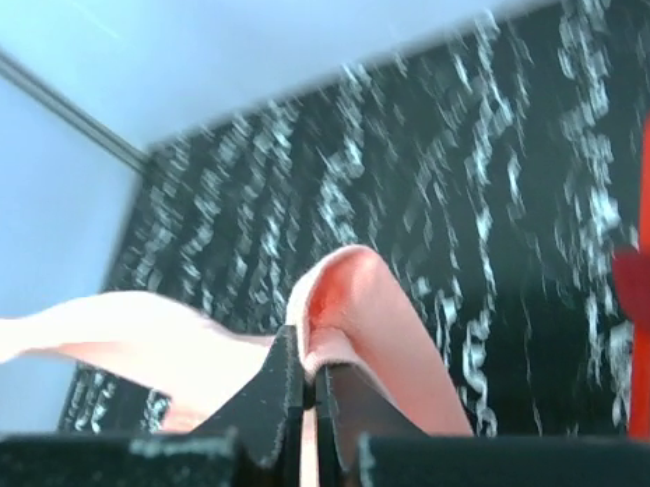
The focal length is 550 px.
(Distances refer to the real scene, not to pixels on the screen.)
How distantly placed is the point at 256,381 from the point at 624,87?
65.9 centimetres

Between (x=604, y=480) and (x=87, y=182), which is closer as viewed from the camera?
(x=604, y=480)

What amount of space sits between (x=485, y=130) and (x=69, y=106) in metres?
0.787

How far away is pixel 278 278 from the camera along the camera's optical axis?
0.772m

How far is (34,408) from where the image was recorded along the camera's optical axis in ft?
2.966

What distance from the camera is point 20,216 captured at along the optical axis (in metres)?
0.949

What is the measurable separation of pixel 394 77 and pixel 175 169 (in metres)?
0.467

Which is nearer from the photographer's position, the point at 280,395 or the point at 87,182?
the point at 280,395

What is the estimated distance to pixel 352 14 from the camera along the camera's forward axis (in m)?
0.816

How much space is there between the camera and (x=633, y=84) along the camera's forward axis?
0.618 metres

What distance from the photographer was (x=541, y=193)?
0.616m

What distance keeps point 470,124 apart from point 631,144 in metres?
0.196

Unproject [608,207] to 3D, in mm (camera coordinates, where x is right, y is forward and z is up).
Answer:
(291, 566, 37)

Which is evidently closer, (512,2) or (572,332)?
(572,332)

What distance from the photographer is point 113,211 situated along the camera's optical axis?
111.6 cm

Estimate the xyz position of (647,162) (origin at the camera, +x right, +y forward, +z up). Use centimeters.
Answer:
(28.4, 48.6, 7.1)

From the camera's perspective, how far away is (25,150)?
0.980m

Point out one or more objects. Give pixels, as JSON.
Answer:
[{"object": "cloth", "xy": [373, 320]}]
